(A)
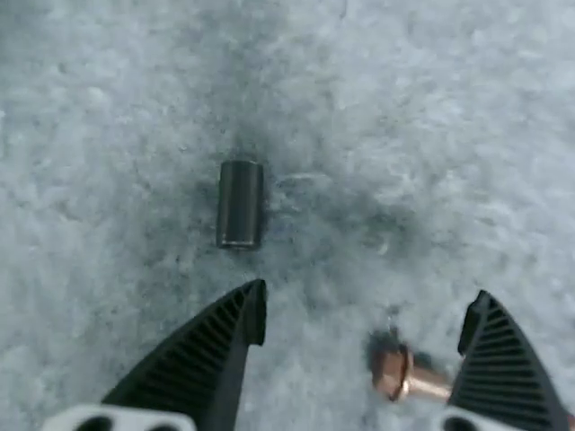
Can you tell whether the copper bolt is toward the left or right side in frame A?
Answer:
right
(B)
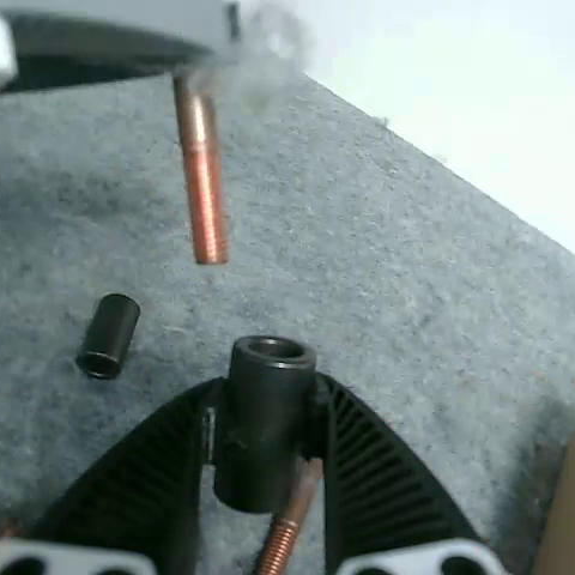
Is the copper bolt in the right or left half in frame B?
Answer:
left
